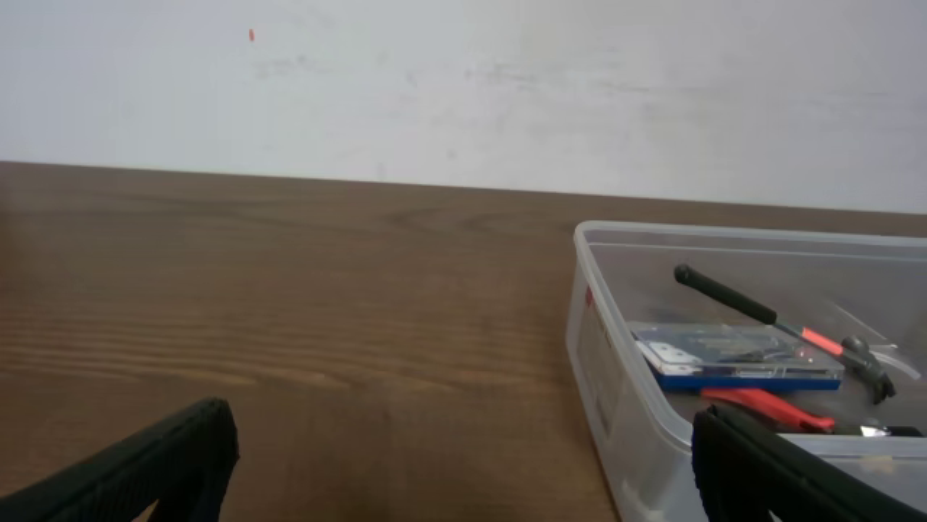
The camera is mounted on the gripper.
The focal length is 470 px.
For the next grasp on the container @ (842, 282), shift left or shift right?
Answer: right
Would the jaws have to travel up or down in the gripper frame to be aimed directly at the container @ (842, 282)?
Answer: down
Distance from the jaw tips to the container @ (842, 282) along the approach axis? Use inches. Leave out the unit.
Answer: 10.0
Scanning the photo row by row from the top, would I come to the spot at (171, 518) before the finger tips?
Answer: no
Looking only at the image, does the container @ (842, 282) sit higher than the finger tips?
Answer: yes
